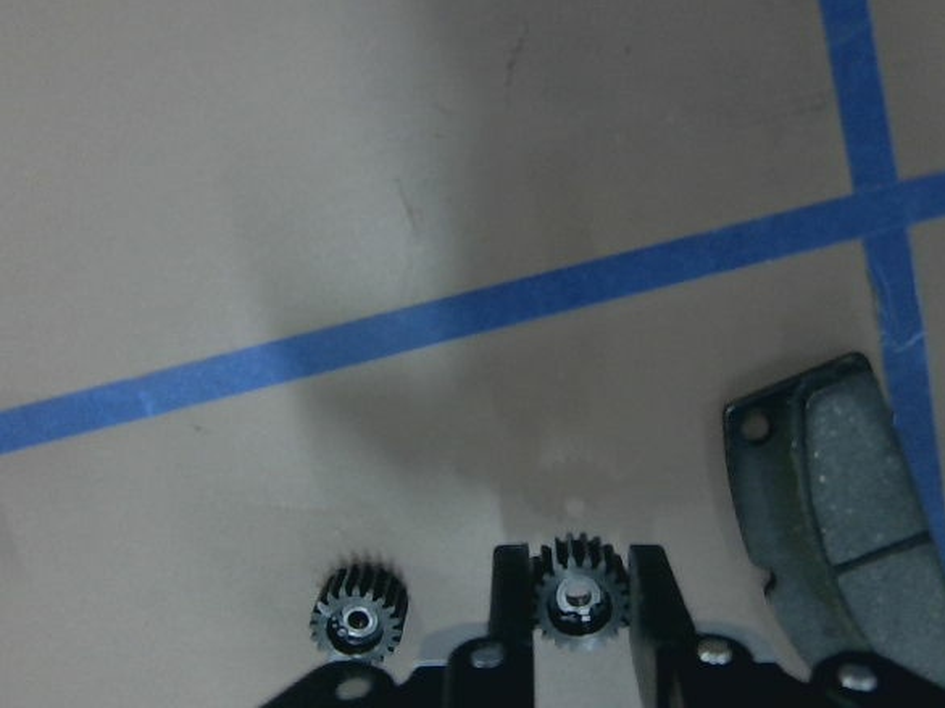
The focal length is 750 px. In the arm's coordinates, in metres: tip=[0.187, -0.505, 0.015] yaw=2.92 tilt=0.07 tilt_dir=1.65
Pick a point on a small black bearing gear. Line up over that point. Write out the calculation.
Small black bearing gear: at (571, 594)
Spot straight below the gripper: (578, 592)
Gap right in the image ≈ -0.002 m
Gap up in the image ≈ 0.005 m
Image right, in the arm's axes = (cos(yaw), sin(yaw)) = (cos(2.92), sin(2.92)) = (-0.976, 0.220)
Image up, in the arm's axes = (-sin(yaw), cos(yaw)) = (-0.220, -0.976)
Move = gap right × image right + gap up × image up = -0.002 × (-0.976, 0.220) + 0.005 × (-0.220, -0.976) = (0.001, -0.005) m
Goal = tip + move = (0.187, -0.505) + (0.001, -0.005) = (0.188, -0.510) m
Length of the move = √(0.001² + (-0.005)²) = 0.005 m
Lined up before moving (within 0.02 m)? 0.005 < 0.02, so yes
